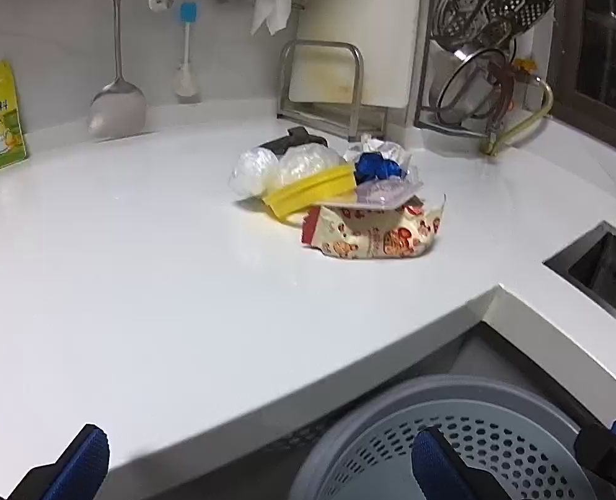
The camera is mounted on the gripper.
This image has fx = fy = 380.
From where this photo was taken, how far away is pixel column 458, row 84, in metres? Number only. 0.557
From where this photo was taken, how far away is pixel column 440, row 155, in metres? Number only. 0.669
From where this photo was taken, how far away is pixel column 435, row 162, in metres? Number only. 0.603
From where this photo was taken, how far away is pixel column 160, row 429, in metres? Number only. 0.132
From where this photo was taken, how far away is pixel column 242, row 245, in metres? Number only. 0.271
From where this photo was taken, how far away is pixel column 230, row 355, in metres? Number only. 0.174
